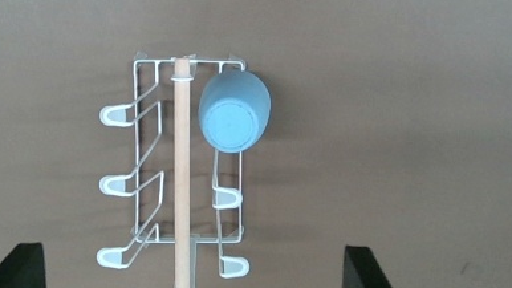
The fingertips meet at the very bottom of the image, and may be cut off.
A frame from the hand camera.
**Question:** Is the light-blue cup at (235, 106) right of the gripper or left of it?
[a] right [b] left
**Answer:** a

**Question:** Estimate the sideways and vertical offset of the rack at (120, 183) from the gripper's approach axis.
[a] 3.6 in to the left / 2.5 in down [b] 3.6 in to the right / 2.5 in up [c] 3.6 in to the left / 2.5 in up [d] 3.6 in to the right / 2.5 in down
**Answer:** a

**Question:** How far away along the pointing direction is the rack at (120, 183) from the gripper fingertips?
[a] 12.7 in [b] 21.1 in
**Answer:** a

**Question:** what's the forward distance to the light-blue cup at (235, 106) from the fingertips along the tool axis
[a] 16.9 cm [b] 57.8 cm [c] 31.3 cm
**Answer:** c

